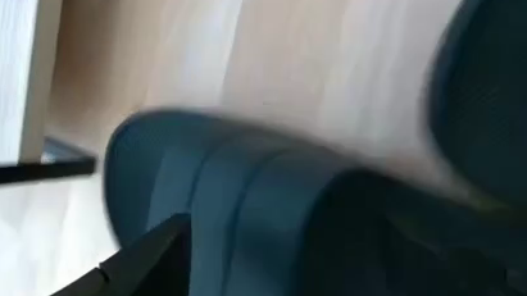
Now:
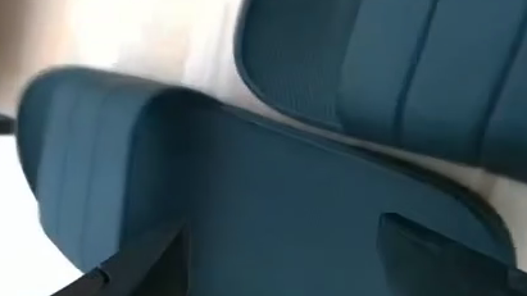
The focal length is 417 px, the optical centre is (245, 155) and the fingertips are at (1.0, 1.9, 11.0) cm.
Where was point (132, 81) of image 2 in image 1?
[281, 142]
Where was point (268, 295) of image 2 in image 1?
out of view
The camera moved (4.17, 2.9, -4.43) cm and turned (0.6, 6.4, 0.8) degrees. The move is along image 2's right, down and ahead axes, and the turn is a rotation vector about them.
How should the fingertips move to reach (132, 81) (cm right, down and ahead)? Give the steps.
In image 1: (281, 142)
Lens distortion: small
Without the rotation = (281, 142) rotated by (-0.6, -6.4, -0.8) degrees = (234, 146)
Disparity in x = 234 - 132 = 102 px
Pixels from centre = 234 - 245 = -11 px
Depth = (focal length * move right - pixels from centre * move ahead) / disparity = (417 * 4.17 - (-11) * (-4.43)) / 102 = (1738.89 - 48.73) / 102 = 1690.16 / 102 = 16.6 cm
Right of the camera = (x - centre x) * depth / focal length = (132 - 245) * 16.6 / 417 = -4.5 cm
Down from the camera = (y - centre y) * depth / focal length = (81 - 155) * 16.6 / 417 = -2.9 cm
Offset = (right, down, depth) - fingertips = (-4.5, -2.9, 16.6) - (1.0, 1.9, 11.0) = (-5.5, -4.8, 5.6) cm
Between the fingers? no
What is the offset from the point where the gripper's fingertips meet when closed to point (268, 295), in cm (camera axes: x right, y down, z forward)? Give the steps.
In image 1: out of view, so can't triangulate
Depth ≈ 16.0 cm
Right of the camera = (x - centre x) * depth / focal length = (268 - 245) * 16.0 / 417 = 0.9 cm
Down from the camera = (y - centre y) * depth / focal length = (295 - 155) * 16.0 / 417 = 5.4 cm
Offset = (right, down, depth) - fingertips = (0.9, 5.4, 16.0) - (1.0, 1.9, 11.0) = (-0.1, 3.5, 5.0) cm
Between the fingers? no
